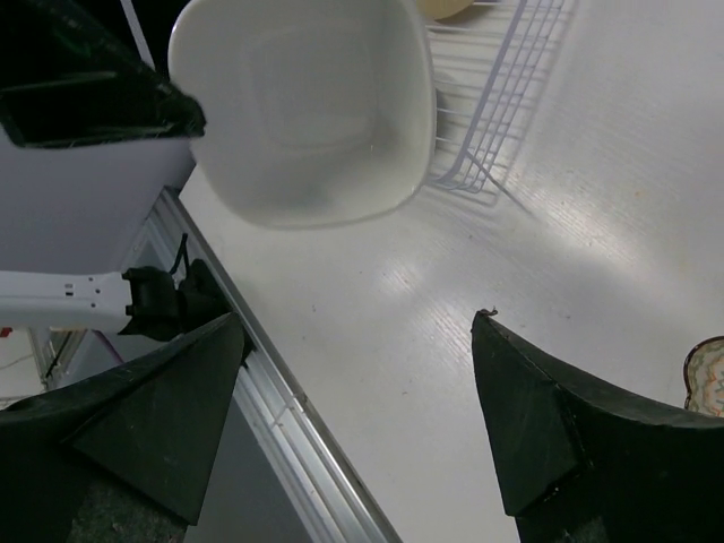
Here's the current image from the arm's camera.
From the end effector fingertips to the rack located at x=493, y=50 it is 436 millimeters.
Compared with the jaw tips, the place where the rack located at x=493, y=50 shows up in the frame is higher.
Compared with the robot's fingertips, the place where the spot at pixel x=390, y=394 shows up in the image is lower.
